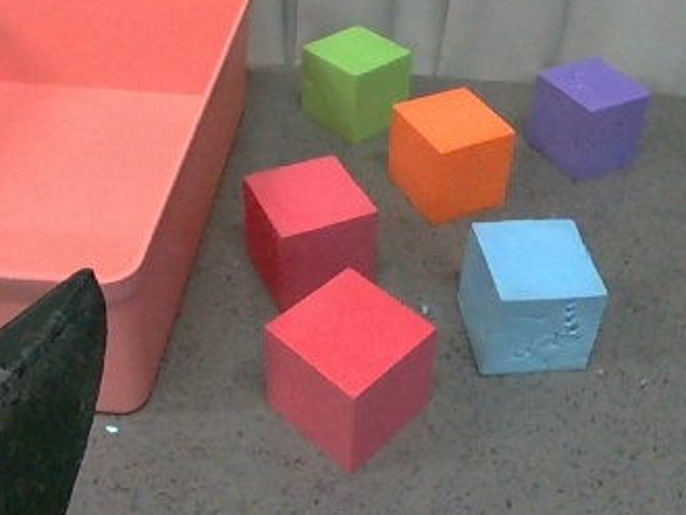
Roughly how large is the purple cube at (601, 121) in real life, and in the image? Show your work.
Physical size: about 8.1 cm
Opposite edges: (532, 112), (643, 128)
Size in pixels = sqrt((643 - 532)^2 + (128 - 112)^2) = 112 px
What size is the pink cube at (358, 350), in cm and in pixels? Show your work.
Physical size: about 7.9 cm
Opposite edges: (296, 425), (401, 301)
Size in pixels = sqrt((401 - 296)^2 + (425 - 301)^2) = 162 px
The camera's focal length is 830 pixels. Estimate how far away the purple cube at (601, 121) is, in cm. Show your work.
Depth = focal length * physical size / size in pixels = 830 * 8.1 / 112 = 60.0 cm
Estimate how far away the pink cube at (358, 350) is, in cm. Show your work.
Depth = focal length * physical size / size in pixels = 830 * 7.9 / 162 = 40.5 cm
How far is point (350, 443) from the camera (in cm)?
38.2
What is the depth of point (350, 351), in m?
0.384
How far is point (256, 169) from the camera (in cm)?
59.7
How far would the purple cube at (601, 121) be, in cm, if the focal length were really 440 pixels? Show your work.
Depth = focal length * physical size / size in pixels = 440 * 8.1 / 112 = 31.8 cm
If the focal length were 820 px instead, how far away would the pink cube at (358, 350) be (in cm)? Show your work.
Depth = focal length * physical size / size in pixels = 820 * 7.9 / 162 = 40.0 cm
